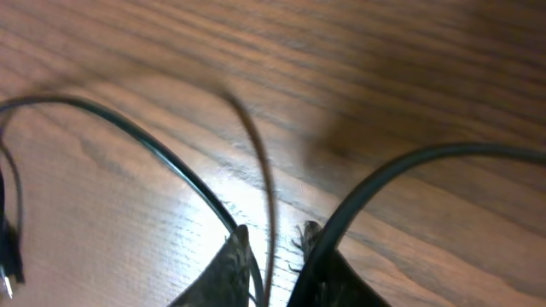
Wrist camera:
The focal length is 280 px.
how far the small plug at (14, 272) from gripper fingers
The small plug at (14, 272) lies roughly 19.7 centimetres from the fingertips.

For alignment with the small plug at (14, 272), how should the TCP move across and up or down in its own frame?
To center the small plug at (14, 272) on the tool axis, the gripper moves 17.0 centimetres to the left and 7.7 centimetres down.

